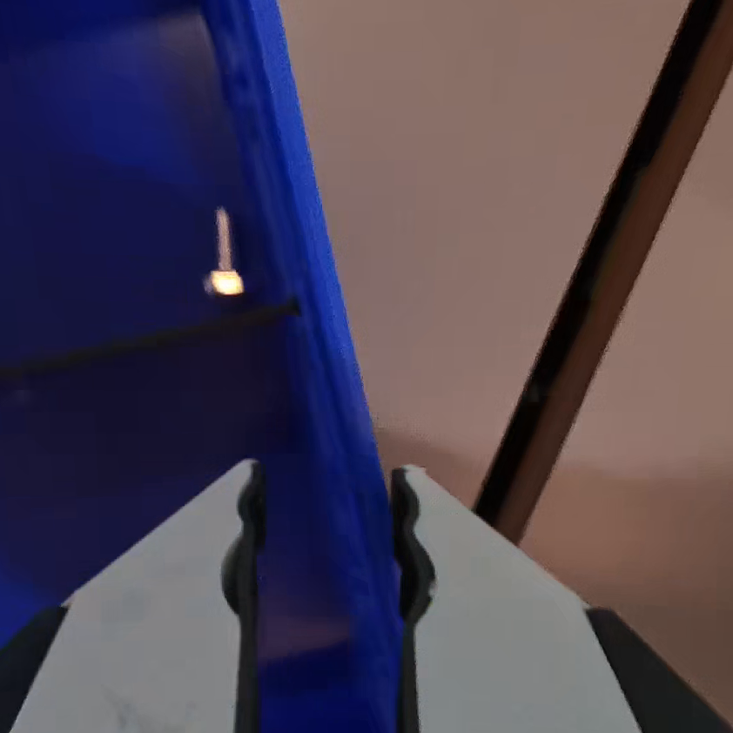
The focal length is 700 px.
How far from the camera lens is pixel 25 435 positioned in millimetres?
234

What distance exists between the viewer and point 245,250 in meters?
0.239

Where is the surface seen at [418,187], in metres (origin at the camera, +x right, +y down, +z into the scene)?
(0.016, -0.052, 0.247)

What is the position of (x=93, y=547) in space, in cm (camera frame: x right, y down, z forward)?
(-9.7, 6.5, 23.5)

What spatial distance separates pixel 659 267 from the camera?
0.253m

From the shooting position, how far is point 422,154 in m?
0.247

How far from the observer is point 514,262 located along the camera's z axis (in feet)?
0.818

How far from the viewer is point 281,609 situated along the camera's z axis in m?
0.239

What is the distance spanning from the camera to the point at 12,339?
0.234m

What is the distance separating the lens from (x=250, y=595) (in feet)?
0.328

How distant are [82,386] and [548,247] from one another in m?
0.161

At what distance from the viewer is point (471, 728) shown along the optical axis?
0.070m

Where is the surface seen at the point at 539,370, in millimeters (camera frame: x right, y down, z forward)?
(60, 5, 257)
